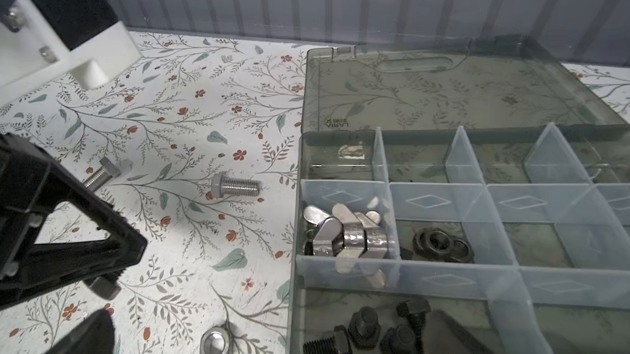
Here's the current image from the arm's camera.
Question: how far to strafe and how far to raise or lower to aim at the black screw at column 364, row 328
Answer: 6.9 cm to the right, 11.7 cm down

Question: Could you say whether the silver screw at column 240, row 187 or the translucent grey-green plastic organizer case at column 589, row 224 is closer to the end effector tips?
Answer: the silver screw

Question: How much does the wrist need to advance for the fingertips to be even with the black screw at column 364, row 328?
Answer: 8.0 cm

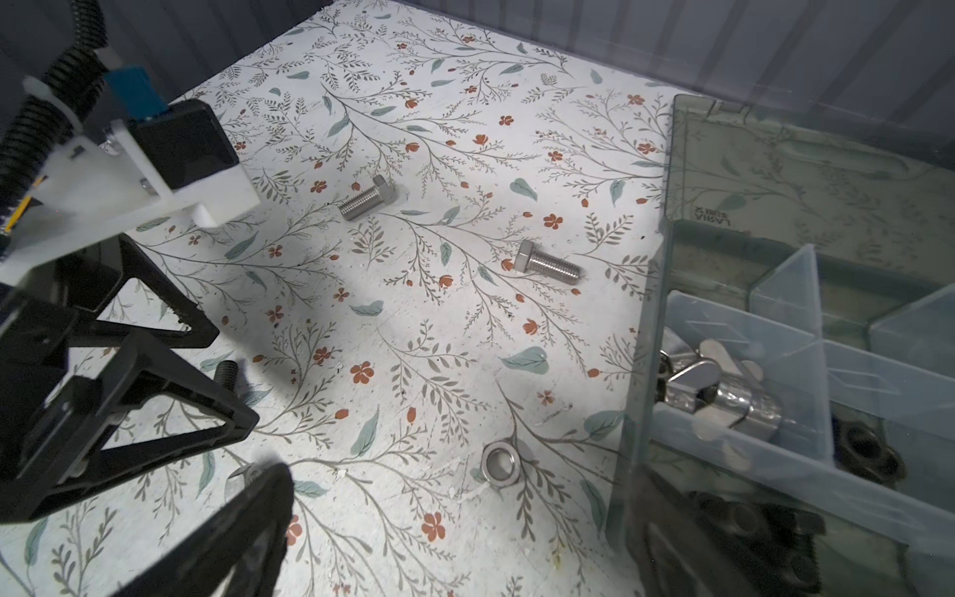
Question: How much does the wrist need to advance for the fingertips to be even with the silver screw at column 532, row 259?
Answer: 18.3 cm

